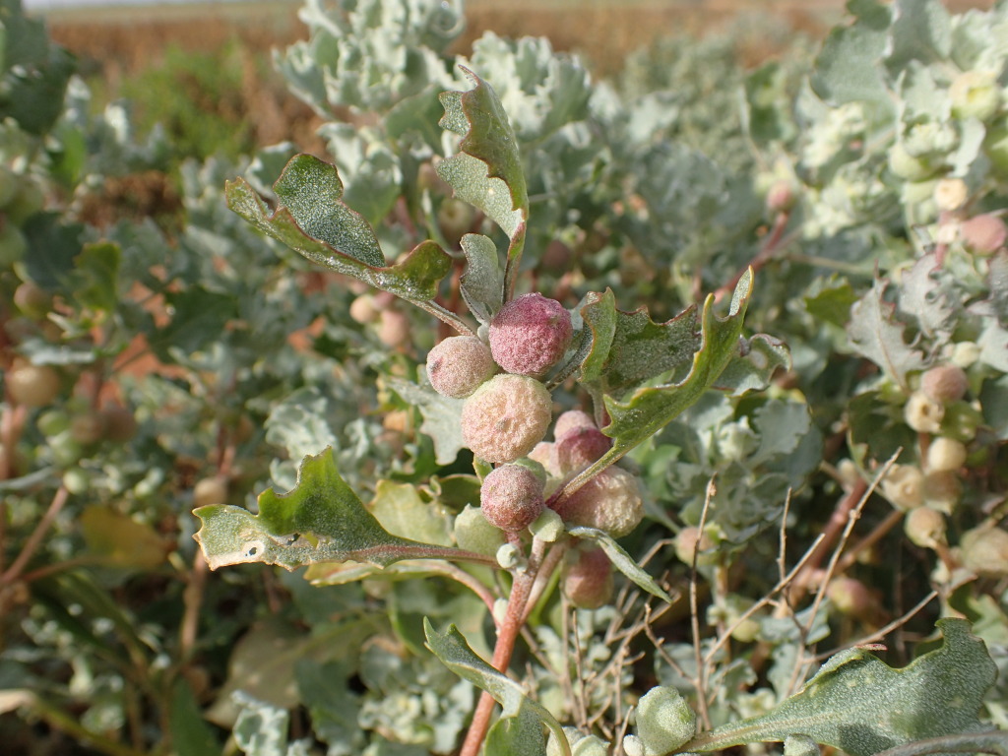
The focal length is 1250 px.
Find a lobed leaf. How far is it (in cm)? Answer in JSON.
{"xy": [308, 528], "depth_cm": 11.7}
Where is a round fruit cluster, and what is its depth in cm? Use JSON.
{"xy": [523, 448], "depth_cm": 11.6}
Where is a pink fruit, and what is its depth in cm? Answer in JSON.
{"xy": [531, 335], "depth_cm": 11.4}
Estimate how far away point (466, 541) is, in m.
0.126
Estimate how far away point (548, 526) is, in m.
0.118
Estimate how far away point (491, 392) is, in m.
0.116
